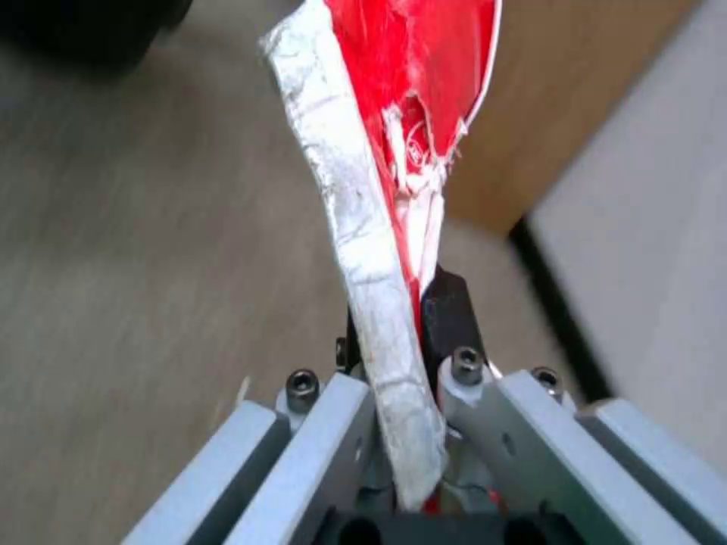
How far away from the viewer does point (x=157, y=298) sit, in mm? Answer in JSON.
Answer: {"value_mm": 305}
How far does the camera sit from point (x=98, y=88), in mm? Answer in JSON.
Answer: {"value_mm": 381}
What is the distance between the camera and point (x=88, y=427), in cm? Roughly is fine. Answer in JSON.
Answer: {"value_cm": 24}
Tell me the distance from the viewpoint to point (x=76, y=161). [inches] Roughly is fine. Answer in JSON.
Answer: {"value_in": 13}
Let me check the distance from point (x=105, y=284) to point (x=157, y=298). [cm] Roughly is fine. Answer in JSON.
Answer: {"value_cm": 4}
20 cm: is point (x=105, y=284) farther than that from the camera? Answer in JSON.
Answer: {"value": true}
